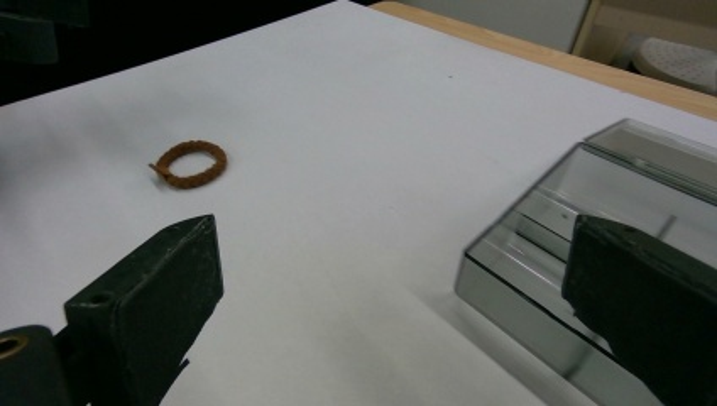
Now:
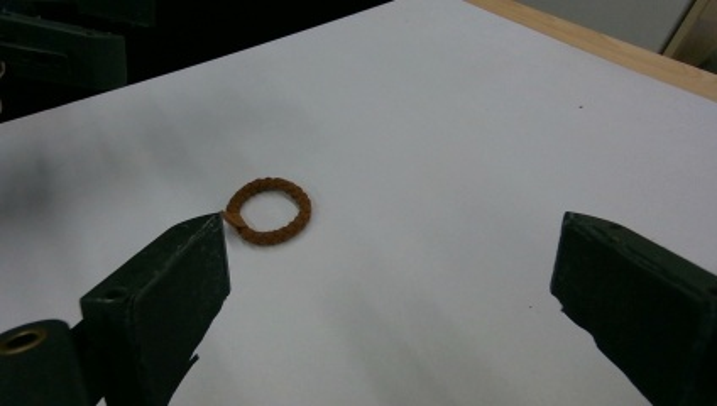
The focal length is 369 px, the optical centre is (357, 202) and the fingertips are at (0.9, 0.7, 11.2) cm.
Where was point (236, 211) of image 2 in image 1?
[165, 166]
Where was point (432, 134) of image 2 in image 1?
[330, 104]
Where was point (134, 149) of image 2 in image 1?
[77, 135]
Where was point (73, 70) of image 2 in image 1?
[10, 46]
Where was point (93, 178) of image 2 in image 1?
[40, 159]
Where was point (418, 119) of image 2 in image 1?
[320, 94]
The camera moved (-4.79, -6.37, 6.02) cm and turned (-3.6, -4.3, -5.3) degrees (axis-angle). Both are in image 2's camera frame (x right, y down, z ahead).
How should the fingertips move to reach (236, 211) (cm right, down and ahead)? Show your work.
Same point in image 1: (165, 166)
Lens distortion: small
With the camera's turn undone = (165, 166) rotated by (3.6, 4.3, 5.3) degrees = (202, 128)
Disparity in y = 128 - 211 = -83 px
Pixels from centre = 128 - 202 = -74 px
Depth = (focal length * move down - pixels from centre * move ahead) / disparity = (369 * (-6.37) - (-74) * 6.02) / (-83) = (-2350.53 - (-445.48)) / (-83) = -1905.05 / (-83) = 23.0 cm
Right of the camera = (x - centre x) * depth / focal length = (236 - 357) * 23.0 / 369 = -7.5 cm
Down from the camera = (y - centre y) * depth / focal length = (211 - 202) * 23.0 / 369 = 0.6 cm
From the fingertips = (right, down, depth) - fingertips = (-7.5, 0.6, 23.0) - (0.9, 0.7, 11.2) = (-8.4, -0.1, 11.8) cm
Is that point where the fingertips would close? no
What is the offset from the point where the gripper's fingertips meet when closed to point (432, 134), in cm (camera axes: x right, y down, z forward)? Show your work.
Same point in image 1: (330, 104)
Lens distortion: small
With the camera's turn undone = (330, 104) rotated by (3.6, 4.3, 5.3) degrees = (368, 78)
Disparity in x = 368 - 432 = -64 px
Pixels from centre = 368 - 357 = 11 px
Depth = (focal length * move right - pixels from centre * move ahead) / disparity = (369 * (-4.79) - 11 * 6.02) / (-64) = (-1767.51 - 66.22) / (-64) = -1833.73 / (-64) = 28.7 cm
Right of the camera = (x - centre x) * depth / focal length = (432 - 357) * 28.7 / 369 = 5.8 cm
Down from the camera = (y - centre y) * depth / focal length = (134 - 202) * 28.7 / 369 = -5.3 cm
From the fingertips = (right, down, depth) - fingertips = (5.8, -5.3, 28.7) - (0.9, 0.7, 11.2) = (4.9, -6.0, 17.5) cm
Is that point where the fingertips would close? no
